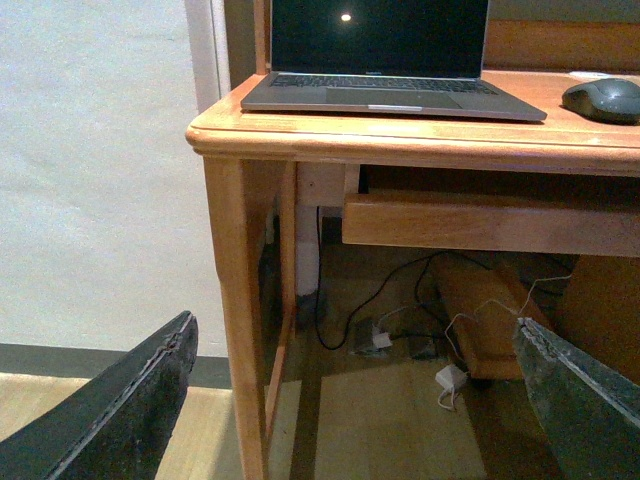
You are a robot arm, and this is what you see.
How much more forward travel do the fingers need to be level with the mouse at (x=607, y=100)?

Around 0.33 metres.

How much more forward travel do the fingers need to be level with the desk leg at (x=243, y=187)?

Around 0.28 metres.

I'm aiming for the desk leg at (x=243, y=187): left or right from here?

Left.

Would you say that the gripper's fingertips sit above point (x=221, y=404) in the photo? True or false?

True.

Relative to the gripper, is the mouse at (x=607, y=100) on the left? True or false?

False.

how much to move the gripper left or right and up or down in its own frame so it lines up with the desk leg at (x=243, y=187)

0.08 metres left, 0.07 metres down.

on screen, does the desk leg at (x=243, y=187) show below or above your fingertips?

Above.

